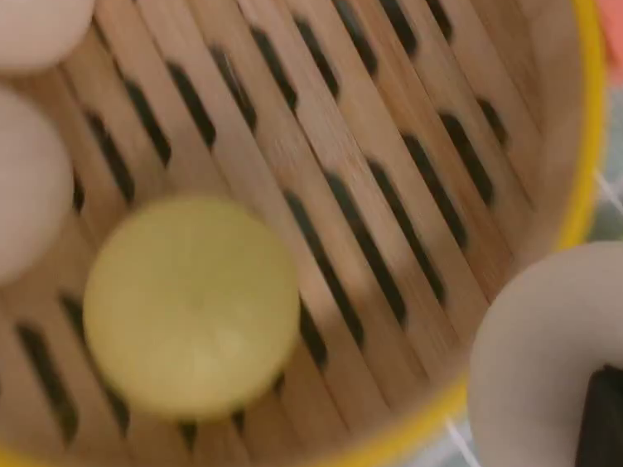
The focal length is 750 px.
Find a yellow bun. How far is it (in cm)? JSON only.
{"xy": [190, 289], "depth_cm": 17.9}
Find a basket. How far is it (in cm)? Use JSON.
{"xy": [340, 78], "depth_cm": 23.4}
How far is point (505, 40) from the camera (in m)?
0.241
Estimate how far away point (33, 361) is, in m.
0.209
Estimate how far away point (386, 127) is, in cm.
23.3
